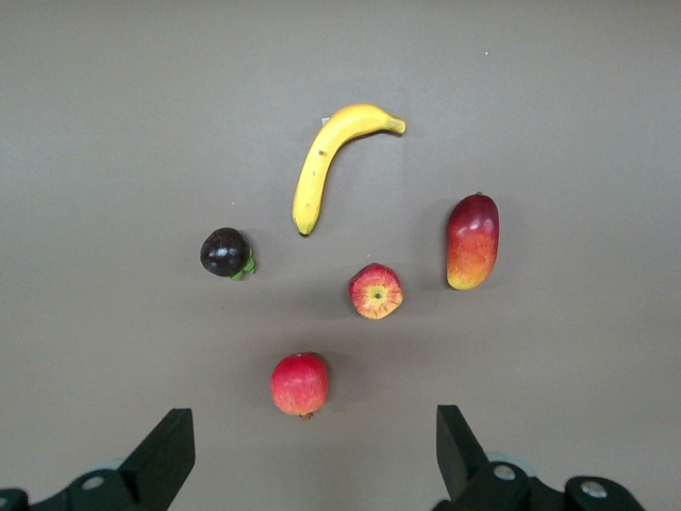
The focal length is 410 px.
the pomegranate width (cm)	8
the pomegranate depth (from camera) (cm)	52
